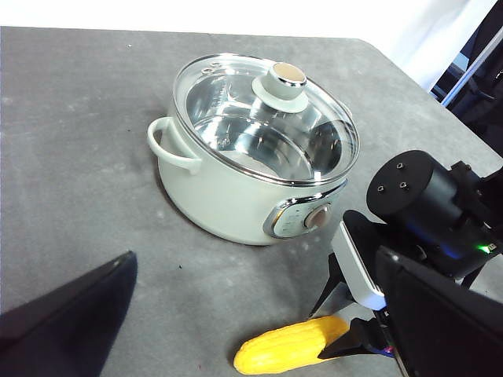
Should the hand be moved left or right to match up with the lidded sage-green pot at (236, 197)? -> Easy: left.
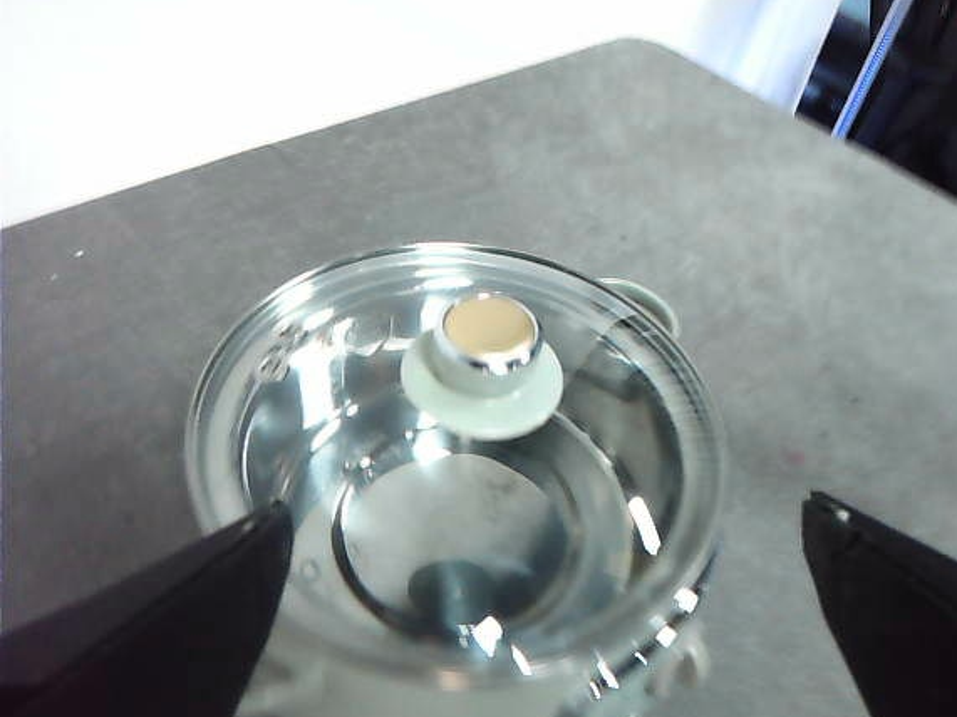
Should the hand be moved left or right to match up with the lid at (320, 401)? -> Easy: left.
